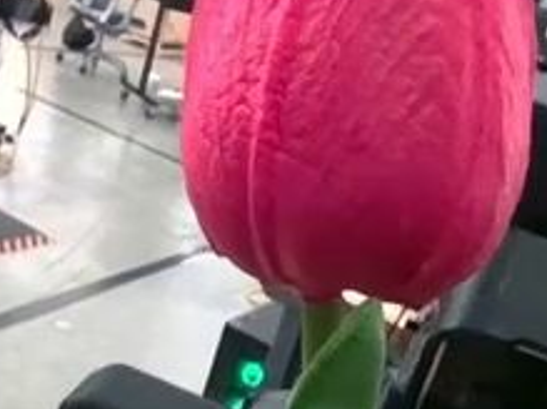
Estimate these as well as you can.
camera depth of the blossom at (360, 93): 79mm.
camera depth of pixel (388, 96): 79mm.
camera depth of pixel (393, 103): 79mm.
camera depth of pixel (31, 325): 2973mm.
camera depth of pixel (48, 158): 4856mm.
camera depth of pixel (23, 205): 4028mm.
